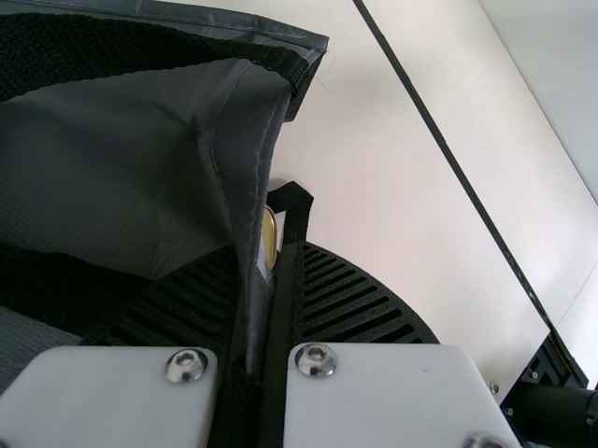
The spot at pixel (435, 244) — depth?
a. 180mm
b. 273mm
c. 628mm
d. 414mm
d
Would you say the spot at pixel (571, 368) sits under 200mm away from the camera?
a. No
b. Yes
a
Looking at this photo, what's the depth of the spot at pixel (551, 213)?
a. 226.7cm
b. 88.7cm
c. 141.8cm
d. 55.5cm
d
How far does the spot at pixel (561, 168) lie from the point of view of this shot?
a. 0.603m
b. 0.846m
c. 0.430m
a
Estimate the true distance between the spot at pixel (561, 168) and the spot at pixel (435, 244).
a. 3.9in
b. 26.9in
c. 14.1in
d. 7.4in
c
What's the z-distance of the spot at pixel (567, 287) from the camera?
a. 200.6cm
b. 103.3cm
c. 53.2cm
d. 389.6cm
c
